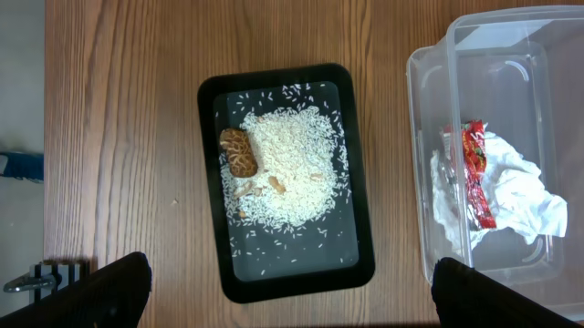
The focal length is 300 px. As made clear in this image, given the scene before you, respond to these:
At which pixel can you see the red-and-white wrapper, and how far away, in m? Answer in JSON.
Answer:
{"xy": [475, 173], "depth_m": 0.365}

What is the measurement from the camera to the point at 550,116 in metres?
0.407

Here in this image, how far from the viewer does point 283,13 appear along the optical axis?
0.396 meters

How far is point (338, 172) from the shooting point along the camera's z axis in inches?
15.58

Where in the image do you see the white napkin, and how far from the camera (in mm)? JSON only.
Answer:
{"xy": [516, 197], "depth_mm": 381}

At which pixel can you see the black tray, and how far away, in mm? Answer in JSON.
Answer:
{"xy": [366, 264], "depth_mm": 394}

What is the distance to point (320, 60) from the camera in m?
0.398

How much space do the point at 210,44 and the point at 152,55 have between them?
0.076 metres

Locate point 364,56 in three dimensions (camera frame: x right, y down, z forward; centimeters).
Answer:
(9.7, -14.8, 40.2)

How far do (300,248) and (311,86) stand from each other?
21.6cm

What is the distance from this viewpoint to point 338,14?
1.314 feet

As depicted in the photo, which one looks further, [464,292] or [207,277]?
[207,277]

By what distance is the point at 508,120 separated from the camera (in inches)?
16.13

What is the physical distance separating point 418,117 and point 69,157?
46.3 cm

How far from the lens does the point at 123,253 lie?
1.251 feet

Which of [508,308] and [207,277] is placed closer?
[508,308]

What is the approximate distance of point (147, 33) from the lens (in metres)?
0.386

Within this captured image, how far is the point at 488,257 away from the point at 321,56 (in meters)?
0.360

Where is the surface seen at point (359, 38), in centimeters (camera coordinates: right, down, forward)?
(9.1, -17.2, 40.2)

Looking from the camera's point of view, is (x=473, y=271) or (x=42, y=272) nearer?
(x=473, y=271)
